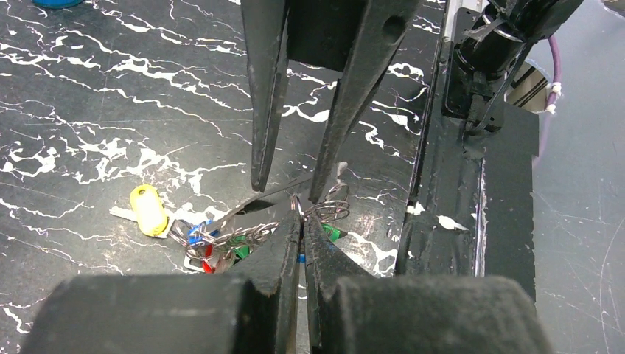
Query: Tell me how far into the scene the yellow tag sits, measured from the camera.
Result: I'd estimate 27.0 centimeters.
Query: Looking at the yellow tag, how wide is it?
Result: Looks like 2.3 centimeters.
